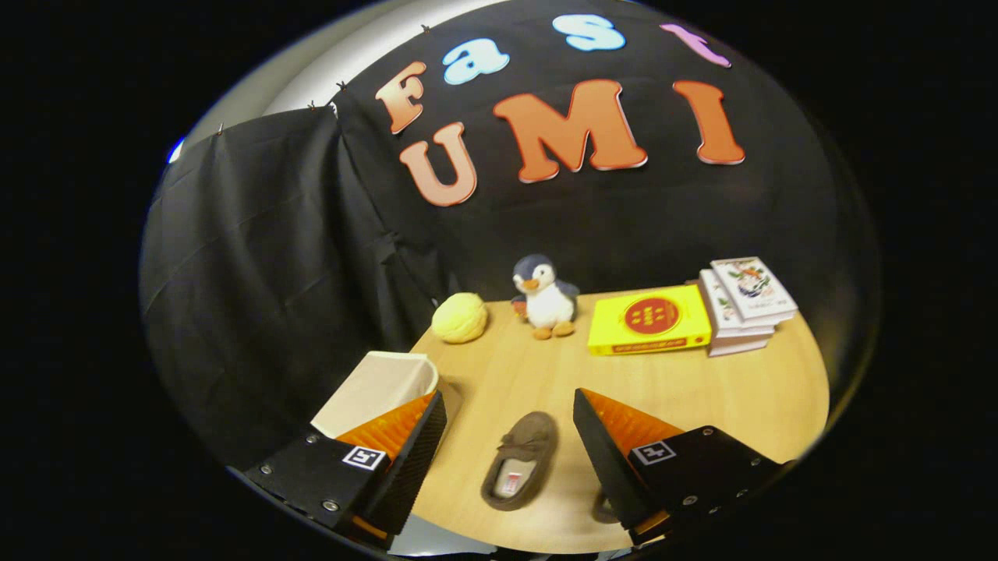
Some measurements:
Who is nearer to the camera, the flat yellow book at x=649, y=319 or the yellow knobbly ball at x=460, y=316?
flat yellow book
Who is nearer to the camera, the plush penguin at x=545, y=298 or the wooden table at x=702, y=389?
wooden table
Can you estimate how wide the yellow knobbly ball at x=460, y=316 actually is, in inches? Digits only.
6.1
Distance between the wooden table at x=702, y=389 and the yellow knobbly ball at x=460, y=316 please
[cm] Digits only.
63.3
